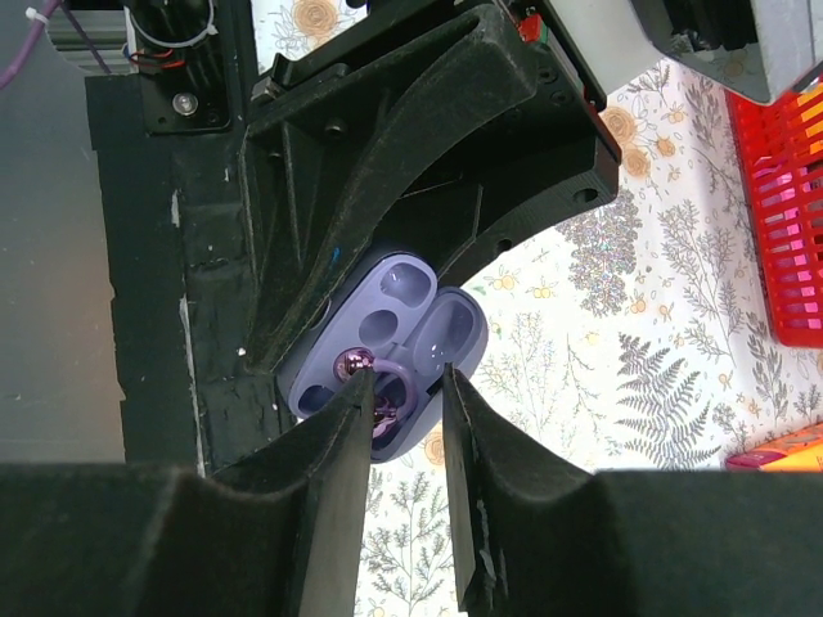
Tell me the sideways distance I'd have to cover to line up with the charging case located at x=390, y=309. Measure in centimetres. Digits only. Positive means right.
-0.5
From the fingertips, how far forward (along the gripper axis) is the charging case in centimetres? Digits only.
1.9
